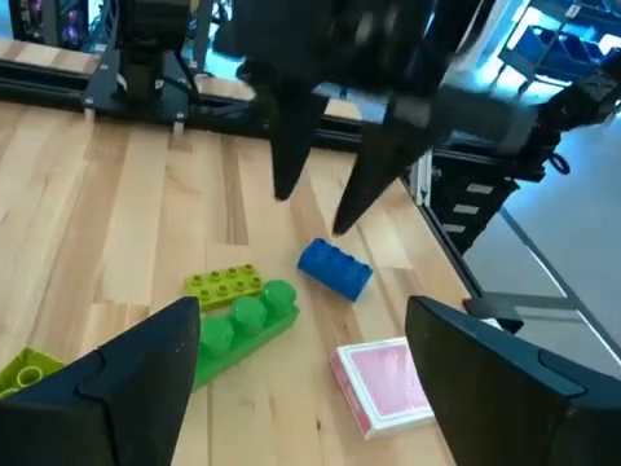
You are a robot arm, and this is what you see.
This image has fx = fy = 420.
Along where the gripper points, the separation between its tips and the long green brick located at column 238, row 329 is 167mm.
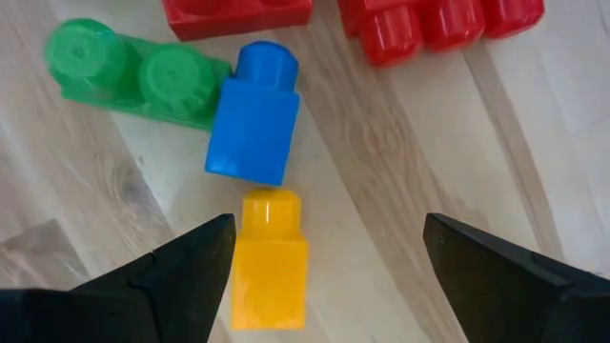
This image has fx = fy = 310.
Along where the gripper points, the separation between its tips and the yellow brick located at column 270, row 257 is 9mm.
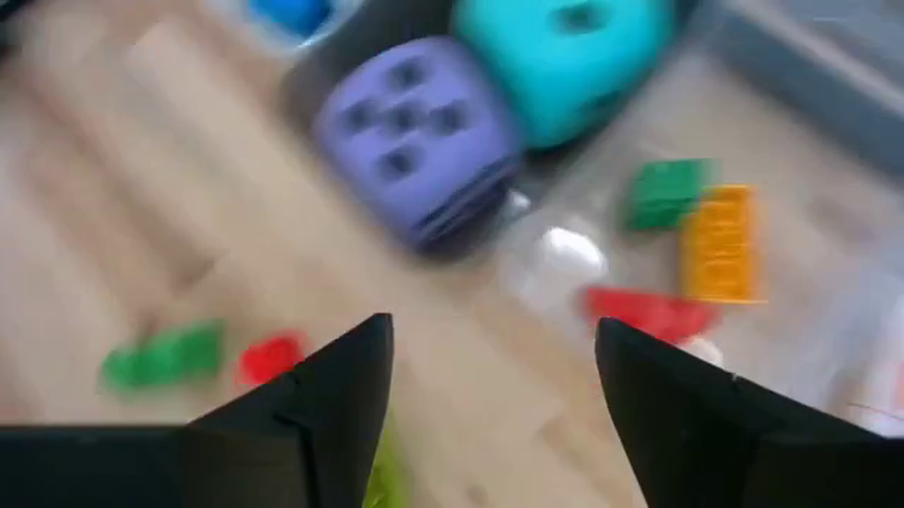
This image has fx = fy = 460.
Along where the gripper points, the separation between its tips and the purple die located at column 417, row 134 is 133mm.
